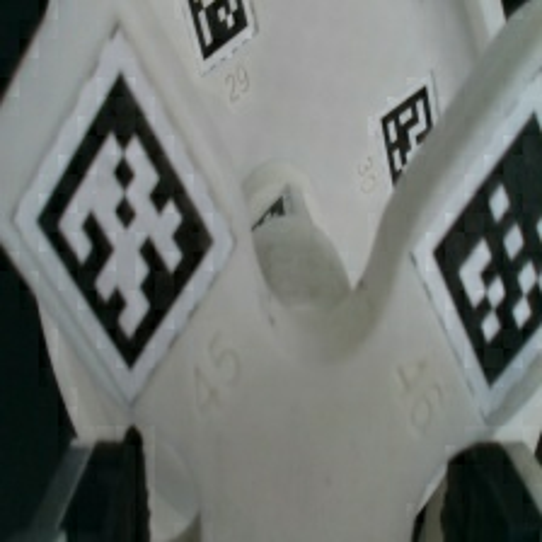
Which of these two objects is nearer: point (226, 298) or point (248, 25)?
point (226, 298)

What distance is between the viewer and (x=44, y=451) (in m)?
0.191

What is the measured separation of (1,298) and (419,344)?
7.35 inches

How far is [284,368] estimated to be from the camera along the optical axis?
65 millimetres

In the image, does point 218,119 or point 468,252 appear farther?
point 218,119

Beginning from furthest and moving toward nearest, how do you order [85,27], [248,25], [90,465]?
[248,25], [90,465], [85,27]

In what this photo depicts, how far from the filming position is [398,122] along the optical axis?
0.165m

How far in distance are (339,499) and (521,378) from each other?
33mm

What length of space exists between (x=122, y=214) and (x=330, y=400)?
0.124 ft

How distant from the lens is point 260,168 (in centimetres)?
16.6

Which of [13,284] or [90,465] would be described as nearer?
[90,465]

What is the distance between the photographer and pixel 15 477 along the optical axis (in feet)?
0.633

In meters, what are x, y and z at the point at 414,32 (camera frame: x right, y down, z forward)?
(0.058, -0.054, 0.158)

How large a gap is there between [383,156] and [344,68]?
0.091ft

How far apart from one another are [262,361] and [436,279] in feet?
0.094

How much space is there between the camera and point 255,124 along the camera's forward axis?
0.163 metres

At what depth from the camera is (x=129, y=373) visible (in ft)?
0.205

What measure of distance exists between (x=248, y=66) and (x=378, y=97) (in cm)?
5.6

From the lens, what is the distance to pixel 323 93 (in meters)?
0.161

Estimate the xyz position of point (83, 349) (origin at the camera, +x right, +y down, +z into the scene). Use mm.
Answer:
(-31, 7, 61)

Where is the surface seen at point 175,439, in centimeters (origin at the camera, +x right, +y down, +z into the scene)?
(-1.7, 1.7, 6.7)

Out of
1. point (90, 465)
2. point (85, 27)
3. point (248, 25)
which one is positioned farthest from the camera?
point (248, 25)

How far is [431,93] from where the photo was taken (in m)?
0.163
